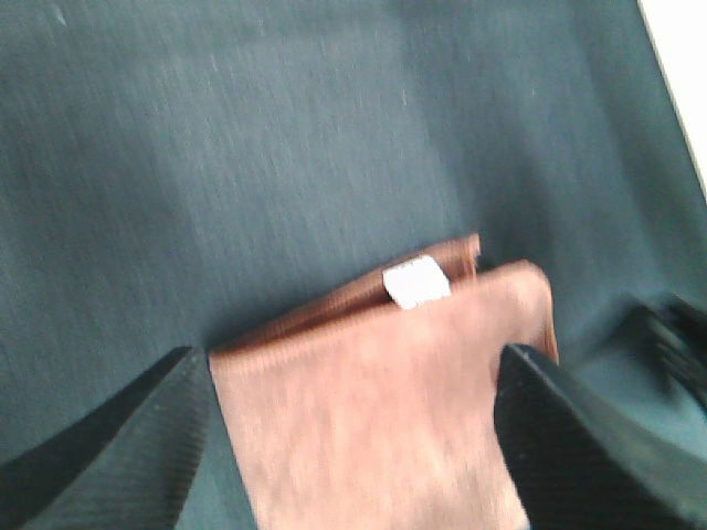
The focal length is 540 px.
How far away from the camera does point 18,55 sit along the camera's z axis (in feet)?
0.694

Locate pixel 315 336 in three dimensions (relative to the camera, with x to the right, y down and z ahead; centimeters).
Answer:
(-1.7, 4.5, 25.6)

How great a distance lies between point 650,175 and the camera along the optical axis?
40.1 centimetres

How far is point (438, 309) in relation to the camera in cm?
29.1

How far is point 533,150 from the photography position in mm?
342

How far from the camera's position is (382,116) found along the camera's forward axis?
290 mm

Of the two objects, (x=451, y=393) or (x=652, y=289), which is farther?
(x=652, y=289)

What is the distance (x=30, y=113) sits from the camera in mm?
211

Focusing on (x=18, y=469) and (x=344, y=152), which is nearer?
(x=18, y=469)

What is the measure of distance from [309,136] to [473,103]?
111mm

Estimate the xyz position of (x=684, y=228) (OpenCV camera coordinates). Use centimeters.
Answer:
(25.0, -1.0, 41.3)

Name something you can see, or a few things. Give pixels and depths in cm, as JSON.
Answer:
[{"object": "small white tag", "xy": [417, 282], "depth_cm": 28.7}]

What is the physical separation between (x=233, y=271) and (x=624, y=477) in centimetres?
19.2

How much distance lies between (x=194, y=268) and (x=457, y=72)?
19.1 centimetres

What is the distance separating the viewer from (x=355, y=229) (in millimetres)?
273

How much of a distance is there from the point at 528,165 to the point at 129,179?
0.759 ft

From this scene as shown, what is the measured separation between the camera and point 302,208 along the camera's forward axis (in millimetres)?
261
